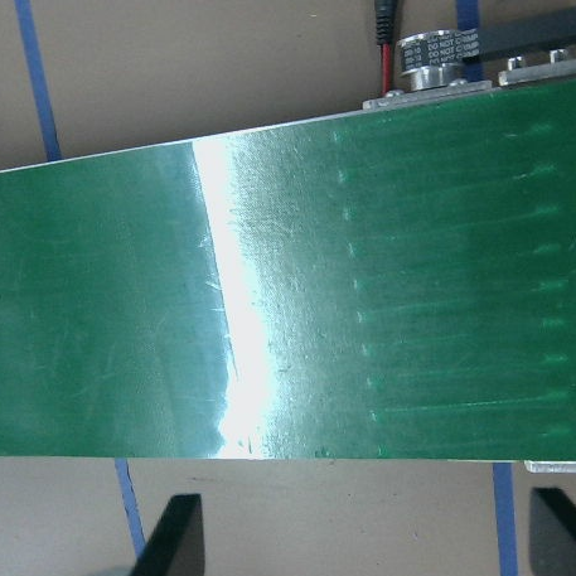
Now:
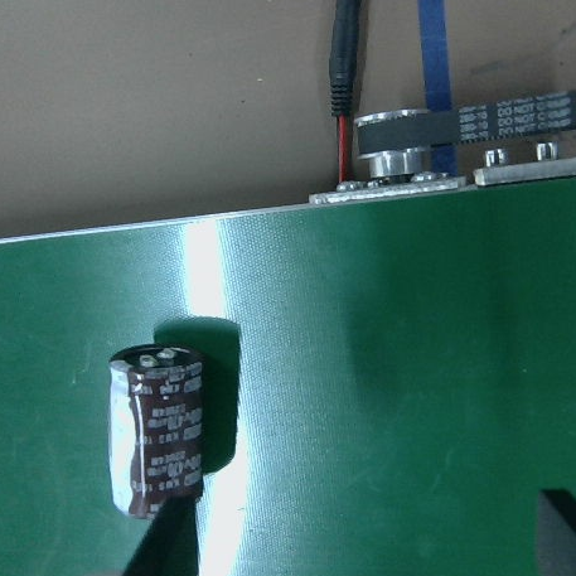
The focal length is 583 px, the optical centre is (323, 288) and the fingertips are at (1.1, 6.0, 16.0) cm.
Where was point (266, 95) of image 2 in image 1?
[319, 29]
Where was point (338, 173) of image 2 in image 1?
[382, 91]
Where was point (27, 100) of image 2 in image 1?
[111, 43]
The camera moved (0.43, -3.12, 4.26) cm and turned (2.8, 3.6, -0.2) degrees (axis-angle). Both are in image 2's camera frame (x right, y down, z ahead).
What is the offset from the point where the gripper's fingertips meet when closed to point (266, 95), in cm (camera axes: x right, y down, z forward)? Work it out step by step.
Match in image 1: (319, 29)
Lens distortion: small
With the camera's turn undone = (319, 29) rotated by (-2.8, -3.6, 0.2) degrees = (284, 62)
Disparity in y = 62 - 95 = -33 px
Pixels from centre = 62 - 288 = -226 px
Depth = (focal length × move down - pixels from centre × move ahead) / disparity = (583 × (-3.12) - (-226) × 4.26) / (-33) = (-1818.96 - (-962.76)) / (-33) = -856.2 / (-33) = 25.9 cm
Right of the camera = (x - centre x) × depth / focal length = (266 - 323) × 25.9 / 583 = -2.5 cm
Down from the camera = (y - centre y) × depth / focal length = (95 - 288) × 25.9 / 583 = -8.6 cm
From the fingertips = (right, down, depth) - fingertips = (-2.5, -8.6, 25.9) - (1.1, 6.0, 16.0) = (-3.6, -14.6, 9.9) cm
Between the fingers? no
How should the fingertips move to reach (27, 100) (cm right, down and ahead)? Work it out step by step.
Match in image 1: (111, 43)
Lens distortion: small
With the camera's turn undone = (111, 43) rotated by (-2.8, -3.6, 0.2) degrees = (74, 69)
Disparity in x = 74 - 27 = 47 px
Pixels from centre = 74 - 323 = -249 px
Depth = (focal length × move right - pixels from centre × move ahead) / disparity = (583 × 0.43 - (-249) × 4.26) / 47 = (250.69 - (-1060.74)) / 47 = 1311.43 / 47 = 27.9 cm
Right of the camera ≈ -14.3 cm
Down from the camera ≈ -9.1 cm
From the fingertips = (right, down, depth) - fingertips = (-14.3, -9.1, 27.9) - (1.1, 6.0, 16.0) = (-15.4, -15.1, 11.9) cm
Between the fingers? no
